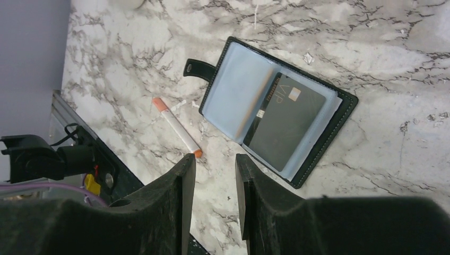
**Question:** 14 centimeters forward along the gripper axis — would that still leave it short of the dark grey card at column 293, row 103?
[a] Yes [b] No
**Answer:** [b] No

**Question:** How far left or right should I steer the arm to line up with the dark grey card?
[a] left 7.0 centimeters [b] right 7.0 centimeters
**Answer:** [b] right 7.0 centimeters

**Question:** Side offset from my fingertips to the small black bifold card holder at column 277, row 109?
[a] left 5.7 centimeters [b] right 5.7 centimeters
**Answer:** [b] right 5.7 centimeters

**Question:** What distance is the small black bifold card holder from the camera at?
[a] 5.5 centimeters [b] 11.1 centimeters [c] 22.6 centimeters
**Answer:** [c] 22.6 centimeters

